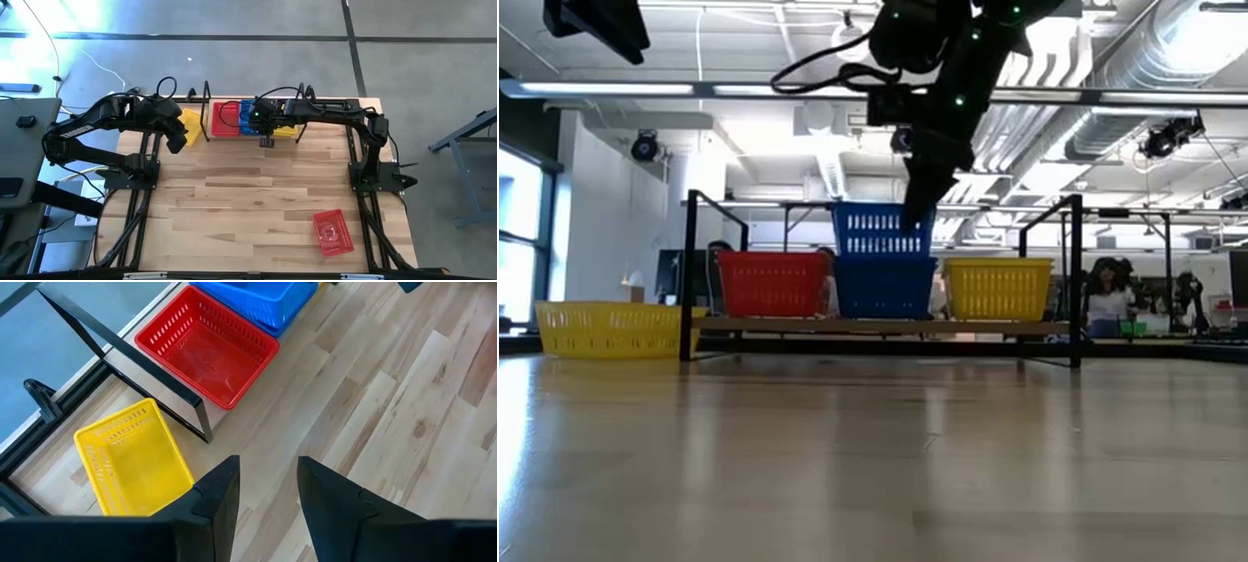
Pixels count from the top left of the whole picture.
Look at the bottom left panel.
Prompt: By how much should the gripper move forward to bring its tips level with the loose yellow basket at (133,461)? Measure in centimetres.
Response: 24 cm

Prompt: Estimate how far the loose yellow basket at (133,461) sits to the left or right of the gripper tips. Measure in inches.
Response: Left: 7 in

